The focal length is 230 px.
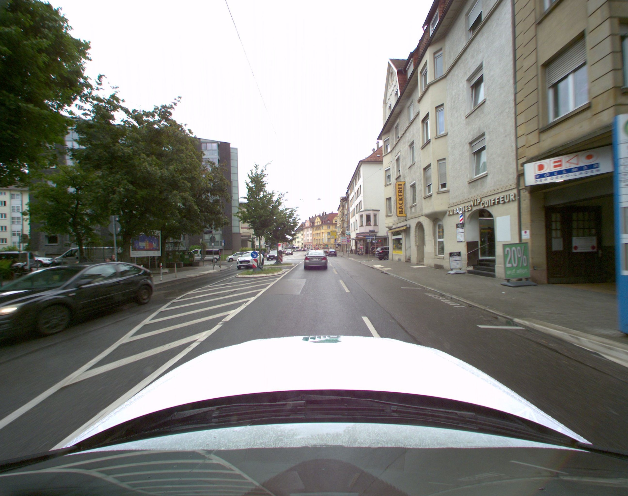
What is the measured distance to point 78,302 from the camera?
17.8ft

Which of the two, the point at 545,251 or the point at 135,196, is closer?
the point at 545,251

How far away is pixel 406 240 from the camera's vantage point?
20875mm

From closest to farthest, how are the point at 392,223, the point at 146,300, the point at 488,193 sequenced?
the point at 146,300 < the point at 488,193 < the point at 392,223

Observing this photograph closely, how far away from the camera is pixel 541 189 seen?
27.4ft

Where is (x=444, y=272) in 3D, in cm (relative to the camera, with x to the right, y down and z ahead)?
(681, 138, 1268)

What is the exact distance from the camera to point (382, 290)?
837cm

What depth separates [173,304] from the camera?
276 inches

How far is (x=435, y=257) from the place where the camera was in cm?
1540

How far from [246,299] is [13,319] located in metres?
4.59

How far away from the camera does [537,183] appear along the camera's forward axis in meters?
6.99

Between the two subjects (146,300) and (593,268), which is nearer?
(146,300)

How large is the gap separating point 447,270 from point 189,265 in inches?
953

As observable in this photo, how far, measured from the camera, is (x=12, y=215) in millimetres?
58885

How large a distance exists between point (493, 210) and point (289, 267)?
13.5 metres

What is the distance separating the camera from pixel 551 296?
660cm

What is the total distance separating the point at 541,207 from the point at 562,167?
88.3 inches

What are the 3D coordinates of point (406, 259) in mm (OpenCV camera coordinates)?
(7818, 1143, 20839)

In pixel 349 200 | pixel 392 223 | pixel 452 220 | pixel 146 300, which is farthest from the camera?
pixel 349 200

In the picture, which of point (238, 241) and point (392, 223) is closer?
point (392, 223)

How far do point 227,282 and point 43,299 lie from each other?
6.87 metres

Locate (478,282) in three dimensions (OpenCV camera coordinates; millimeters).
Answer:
(6317, 1389, 9298)

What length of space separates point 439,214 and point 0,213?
96537 mm
